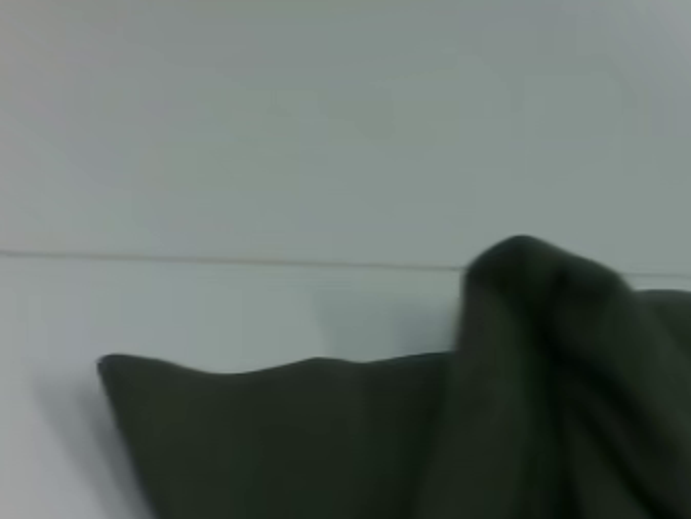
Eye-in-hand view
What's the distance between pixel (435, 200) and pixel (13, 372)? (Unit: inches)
About 7.0in
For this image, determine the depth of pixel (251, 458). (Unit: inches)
About 11.4in
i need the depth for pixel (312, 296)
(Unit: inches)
About 14.4in
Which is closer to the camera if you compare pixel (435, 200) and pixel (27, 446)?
Pixel (27, 446)
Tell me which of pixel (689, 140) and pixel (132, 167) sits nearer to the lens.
Pixel (132, 167)
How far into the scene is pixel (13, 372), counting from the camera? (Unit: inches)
About 12.0in
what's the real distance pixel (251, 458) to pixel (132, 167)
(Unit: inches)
About 5.6in
